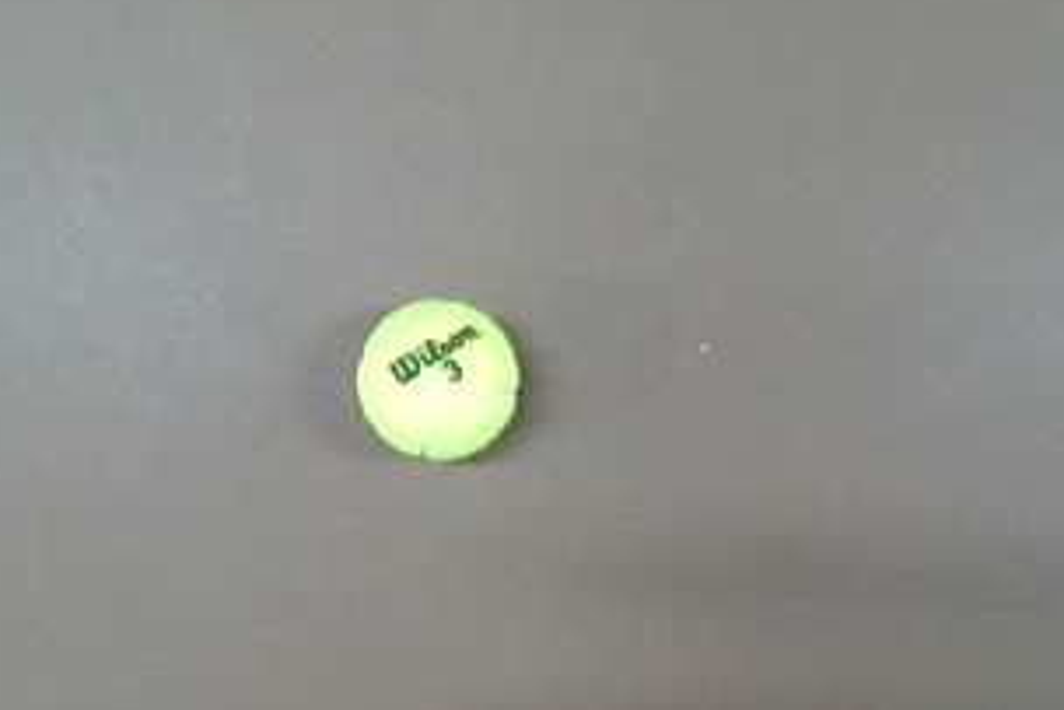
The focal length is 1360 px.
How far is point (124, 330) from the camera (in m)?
0.613
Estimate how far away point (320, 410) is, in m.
0.622
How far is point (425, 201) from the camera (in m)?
0.614
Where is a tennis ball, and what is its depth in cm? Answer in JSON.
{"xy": [435, 379], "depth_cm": 56.2}
